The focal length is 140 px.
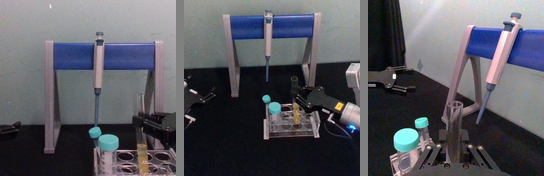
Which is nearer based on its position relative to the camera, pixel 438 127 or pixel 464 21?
pixel 438 127

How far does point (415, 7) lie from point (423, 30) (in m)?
0.132

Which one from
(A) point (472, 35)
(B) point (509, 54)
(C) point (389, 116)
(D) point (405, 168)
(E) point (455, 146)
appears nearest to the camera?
(E) point (455, 146)

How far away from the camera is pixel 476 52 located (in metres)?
0.356

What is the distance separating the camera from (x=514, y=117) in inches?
17.79

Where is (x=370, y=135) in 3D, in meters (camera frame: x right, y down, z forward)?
(-0.224, 0.125, 0.362)

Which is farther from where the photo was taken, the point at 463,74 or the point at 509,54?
the point at 463,74

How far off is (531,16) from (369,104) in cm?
56.8

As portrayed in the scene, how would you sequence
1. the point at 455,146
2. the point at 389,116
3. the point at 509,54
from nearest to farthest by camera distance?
the point at 455,146, the point at 509,54, the point at 389,116

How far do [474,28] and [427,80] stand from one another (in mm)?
451

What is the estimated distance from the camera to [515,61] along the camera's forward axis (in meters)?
0.282

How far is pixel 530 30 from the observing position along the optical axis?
0.270 meters

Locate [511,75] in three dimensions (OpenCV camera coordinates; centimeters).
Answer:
(16.0, -3.6, 43.0)

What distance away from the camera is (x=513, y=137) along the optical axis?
0.391m

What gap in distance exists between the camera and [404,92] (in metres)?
0.364

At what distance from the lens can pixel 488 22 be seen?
0.450m

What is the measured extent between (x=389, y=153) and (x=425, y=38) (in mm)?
592

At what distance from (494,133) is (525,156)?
0.090m

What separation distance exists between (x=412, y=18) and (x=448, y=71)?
39.8 centimetres

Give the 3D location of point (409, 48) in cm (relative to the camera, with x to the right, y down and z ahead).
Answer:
(-29.8, -25.4, 90.9)

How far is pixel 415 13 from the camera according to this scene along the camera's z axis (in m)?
0.754

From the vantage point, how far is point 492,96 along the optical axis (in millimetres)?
496
